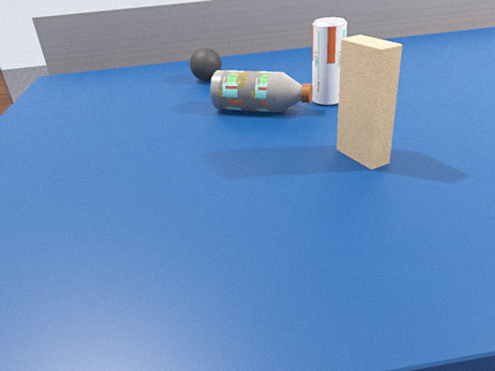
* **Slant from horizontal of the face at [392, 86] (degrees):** 90
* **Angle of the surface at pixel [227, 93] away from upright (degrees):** 11
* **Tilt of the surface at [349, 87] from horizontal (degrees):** 90
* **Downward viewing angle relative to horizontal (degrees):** 31
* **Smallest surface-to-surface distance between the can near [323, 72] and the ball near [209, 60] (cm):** 22.4
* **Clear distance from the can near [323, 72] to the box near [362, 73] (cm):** 14.9
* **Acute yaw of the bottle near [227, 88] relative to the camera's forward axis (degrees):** 69
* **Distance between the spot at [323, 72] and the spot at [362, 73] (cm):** 20.9
